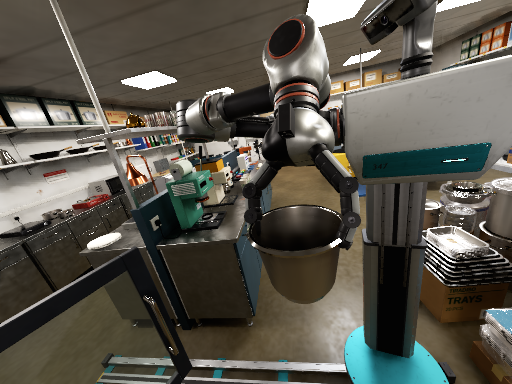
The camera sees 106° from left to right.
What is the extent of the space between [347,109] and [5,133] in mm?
3901

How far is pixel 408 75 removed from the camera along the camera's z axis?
49.5cm

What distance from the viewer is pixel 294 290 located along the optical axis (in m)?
0.21

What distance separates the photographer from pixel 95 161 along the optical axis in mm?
3500

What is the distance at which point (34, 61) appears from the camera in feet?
6.16

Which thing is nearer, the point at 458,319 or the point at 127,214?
the point at 458,319

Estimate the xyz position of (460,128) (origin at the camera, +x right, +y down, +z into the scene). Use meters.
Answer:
(0.482, -0.150, 0.451)

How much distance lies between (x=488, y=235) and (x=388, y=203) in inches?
56.53

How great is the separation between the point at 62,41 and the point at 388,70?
22.673 feet

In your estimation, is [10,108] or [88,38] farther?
[10,108]

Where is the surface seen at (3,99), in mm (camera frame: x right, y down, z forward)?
(-2971, -1088, 2253)

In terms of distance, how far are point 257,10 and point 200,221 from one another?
1.99 metres

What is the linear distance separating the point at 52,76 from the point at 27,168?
4.187 ft

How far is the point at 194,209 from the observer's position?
1529mm

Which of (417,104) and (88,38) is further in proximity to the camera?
(88,38)

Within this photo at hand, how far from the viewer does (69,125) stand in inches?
111.22

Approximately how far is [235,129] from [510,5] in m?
5.40

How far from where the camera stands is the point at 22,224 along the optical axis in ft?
7.99

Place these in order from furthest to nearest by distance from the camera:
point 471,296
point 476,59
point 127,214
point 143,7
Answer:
point 476,59 → point 127,214 → point 143,7 → point 471,296

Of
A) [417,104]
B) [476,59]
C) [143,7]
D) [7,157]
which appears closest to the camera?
[417,104]

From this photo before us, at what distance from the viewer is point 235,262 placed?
4.340ft

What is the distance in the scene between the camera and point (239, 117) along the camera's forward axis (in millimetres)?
405

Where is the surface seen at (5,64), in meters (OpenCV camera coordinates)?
(-2.396, -1.219, 1.831)
